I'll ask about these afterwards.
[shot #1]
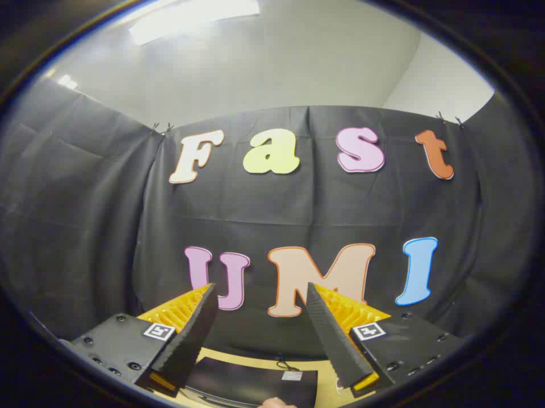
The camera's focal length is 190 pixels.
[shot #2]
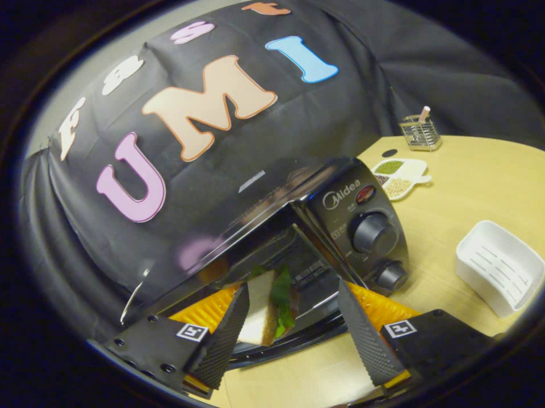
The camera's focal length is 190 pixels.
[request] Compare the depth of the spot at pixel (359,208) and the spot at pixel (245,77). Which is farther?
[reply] the spot at pixel (245,77)
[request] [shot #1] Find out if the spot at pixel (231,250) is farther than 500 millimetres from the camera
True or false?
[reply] true
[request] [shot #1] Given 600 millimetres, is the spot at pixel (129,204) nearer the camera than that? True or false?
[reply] false
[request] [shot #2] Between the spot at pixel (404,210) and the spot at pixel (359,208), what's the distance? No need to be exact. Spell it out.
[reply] two hundred twenty-nine millimetres
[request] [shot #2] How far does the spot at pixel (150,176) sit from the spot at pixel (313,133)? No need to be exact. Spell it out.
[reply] five hundred fifty-two millimetres
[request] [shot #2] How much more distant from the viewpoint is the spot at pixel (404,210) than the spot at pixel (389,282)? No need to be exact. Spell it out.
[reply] one hundred thirty-four millimetres
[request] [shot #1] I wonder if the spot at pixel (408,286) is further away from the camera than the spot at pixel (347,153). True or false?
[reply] false
